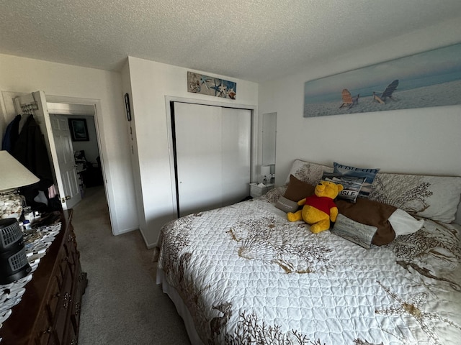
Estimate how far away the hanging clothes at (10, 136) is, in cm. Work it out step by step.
Endpoints: (18, 114), (6, 150)
True span ≈ 37.2 cm
Apparent span = sqrt((18 - 6)^2 + (150 - 114)^2) = 38 px
Focal length ≈ 190 px
Distance = focal length * true span / apparent span = 190 * 37.2 / 38 = 186.0 cm
